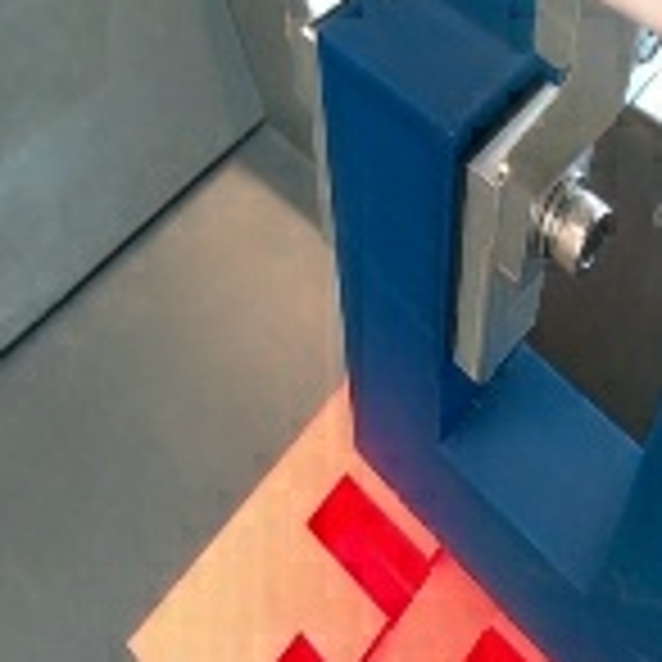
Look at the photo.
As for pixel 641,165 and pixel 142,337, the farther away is pixel 142,337.
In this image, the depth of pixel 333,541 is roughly 40.8 cm.
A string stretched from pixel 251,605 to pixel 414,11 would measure 29.2 cm.
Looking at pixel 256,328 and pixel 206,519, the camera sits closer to pixel 206,519.
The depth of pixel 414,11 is 12.4 cm.
